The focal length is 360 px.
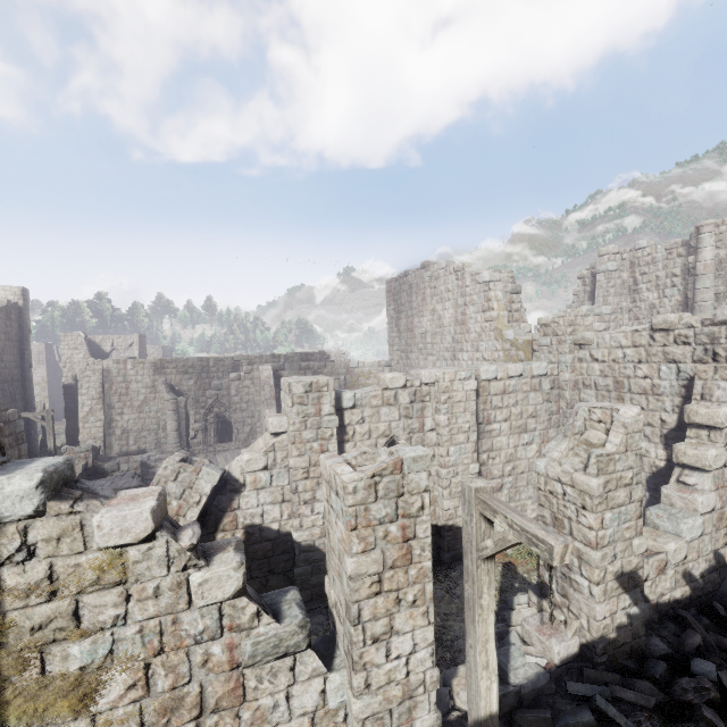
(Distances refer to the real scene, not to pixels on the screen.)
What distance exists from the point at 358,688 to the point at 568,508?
4.83m

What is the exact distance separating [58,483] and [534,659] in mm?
8437

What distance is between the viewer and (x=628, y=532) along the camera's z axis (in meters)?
6.86

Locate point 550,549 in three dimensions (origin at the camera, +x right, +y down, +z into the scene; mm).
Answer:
(1704, 1693, 3314)

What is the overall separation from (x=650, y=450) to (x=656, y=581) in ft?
14.7

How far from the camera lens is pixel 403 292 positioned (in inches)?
998

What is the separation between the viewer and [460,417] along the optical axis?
11.4 m

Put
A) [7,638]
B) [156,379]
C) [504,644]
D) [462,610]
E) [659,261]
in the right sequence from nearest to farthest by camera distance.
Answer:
1. [7,638]
2. [504,644]
3. [462,610]
4. [659,261]
5. [156,379]

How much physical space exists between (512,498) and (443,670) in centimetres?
649

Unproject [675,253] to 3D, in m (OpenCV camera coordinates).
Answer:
(15.55, -5.47, 18.12)

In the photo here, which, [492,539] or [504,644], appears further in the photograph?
[504,644]

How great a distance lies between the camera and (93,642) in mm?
4152

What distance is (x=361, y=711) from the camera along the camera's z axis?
4992 millimetres

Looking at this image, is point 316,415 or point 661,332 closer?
point 316,415

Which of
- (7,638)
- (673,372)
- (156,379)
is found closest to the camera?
(7,638)

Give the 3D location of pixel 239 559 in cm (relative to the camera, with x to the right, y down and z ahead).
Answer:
(-163, 257, 477)

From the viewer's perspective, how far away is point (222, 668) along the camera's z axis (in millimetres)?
4660

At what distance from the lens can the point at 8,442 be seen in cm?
1320

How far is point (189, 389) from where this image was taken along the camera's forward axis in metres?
25.3

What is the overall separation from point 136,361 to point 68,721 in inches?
931

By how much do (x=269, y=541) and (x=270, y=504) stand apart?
3.22 ft

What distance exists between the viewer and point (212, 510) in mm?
9234

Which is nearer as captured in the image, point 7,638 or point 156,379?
point 7,638
